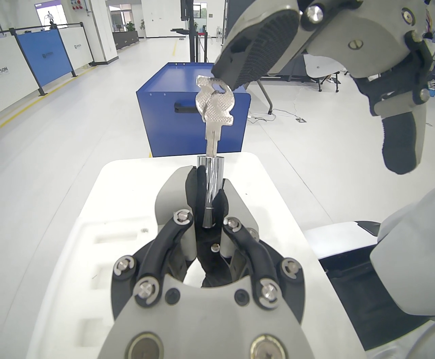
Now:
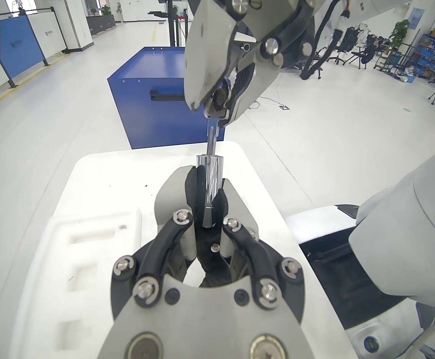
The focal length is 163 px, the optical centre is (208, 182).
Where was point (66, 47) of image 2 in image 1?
[93, 60]
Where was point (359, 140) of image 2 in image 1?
[380, 155]
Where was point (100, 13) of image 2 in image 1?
[124, 29]
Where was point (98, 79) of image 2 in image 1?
[121, 91]
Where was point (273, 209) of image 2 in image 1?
[291, 221]
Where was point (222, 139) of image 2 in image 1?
[239, 150]
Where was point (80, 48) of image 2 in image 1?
[106, 61]
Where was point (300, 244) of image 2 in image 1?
[319, 260]
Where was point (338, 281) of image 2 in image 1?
[357, 301]
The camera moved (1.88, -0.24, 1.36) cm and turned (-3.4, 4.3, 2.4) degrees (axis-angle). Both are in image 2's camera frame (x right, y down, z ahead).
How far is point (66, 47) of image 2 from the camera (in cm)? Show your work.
Match in image 1: (93, 60)
Lens distortion: too large to triangulate
Depth by eye ≈ 424.2 cm
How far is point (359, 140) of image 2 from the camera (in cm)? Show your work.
Match in image 1: (380, 155)
Lens distortion: too large to triangulate
Depth by eye ≈ 190.1 cm
